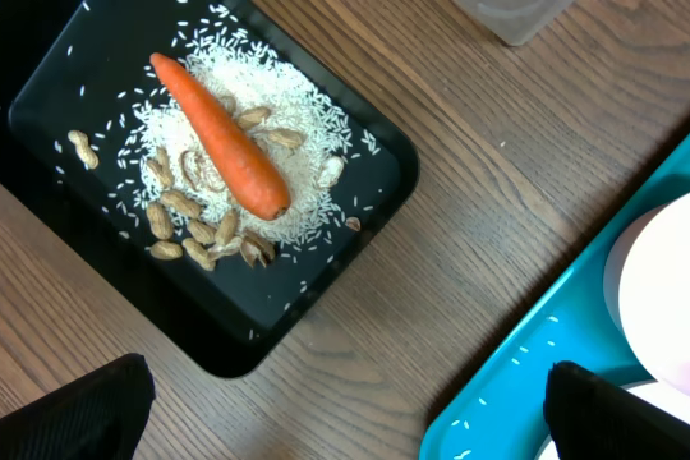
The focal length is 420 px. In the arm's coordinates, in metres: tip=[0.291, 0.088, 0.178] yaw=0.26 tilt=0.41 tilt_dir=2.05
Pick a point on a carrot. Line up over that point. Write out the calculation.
Carrot: at (251, 176)
Where the gripper would land: (375, 265)
Error right in the image ≈ -0.071 m
Error up in the image ≈ 0.056 m
Image right, in the arm's axes = (cos(yaw), sin(yaw)) = (cos(0.26), sin(0.26)) = (0.966, 0.257)
Image up, in the arm's axes = (-sin(yaw), cos(yaw)) = (-0.257, 0.966)
Move = error right · image right + error up · image up = -0.071 · (0.966, 0.257) + 0.056 · (-0.257, 0.966) = (-0.083, 0.036) m
Target = tip + move = (0.291, 0.088) + (-0.083, 0.036) = (0.208, 0.124) m
Distance to move = √((-0.083)² + 0.036²) = 0.090 m
Lined up before the move (within 0.02 m)? 0.090 ≥ 0.02, so no
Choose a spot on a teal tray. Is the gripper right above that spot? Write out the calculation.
Teal tray: at (490, 427)
Where the gripper would land: (375, 265)
Error right in the image ≈ 0.078 m
Error up in the image ≈ -0.107 m
Image right, in the arm's axes = (cos(yaw), sin(yaw)) = (cos(0.26), sin(0.26)) = (0.966, 0.257)
Image up, in the arm's axes = (-sin(yaw), cos(yaw)) = (-0.257, 0.966)
Move = error right · image right + error up · image up = 0.078 · (0.966, 0.257) + (-0.107) · (-0.257, 0.966) = (0.103, -0.083) m
Target = tip + move = (0.291, 0.088) + (0.103, -0.083) = (0.394, 0.005) m
Distance to move = √(0.103² + (-0.083)²) = 0.132 m
Lined up (within 0.02 m)? 0.132 ≥ 0.02, so no
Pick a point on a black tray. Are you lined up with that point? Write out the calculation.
Black tray: at (12, 106)
Where the gripper would land: (375, 265)
Error right in the image ≈ -0.264 m
Error up in the image ≈ 0.111 m
Image right, in the arm's axes = (cos(yaw), sin(yaw)) = (cos(0.26), sin(0.26)) = (0.966, 0.257)
Image up, in the arm's axes = (-sin(yaw), cos(yaw)) = (-0.257, 0.966)
Move = error right · image right + error up · image up = -0.264 · (0.966, 0.257) + 0.111 · (-0.257, 0.966) = (-0.284, 0.039) m
Target = tip + move = (0.291, 0.088) + (-0.284, 0.039) = (0.007, 0.127) m
Distance to move = √((-0.284)² + 0.039²) = 0.287 m
Lined up (within 0.02 m)? 0.287 ≥ 0.02, so no
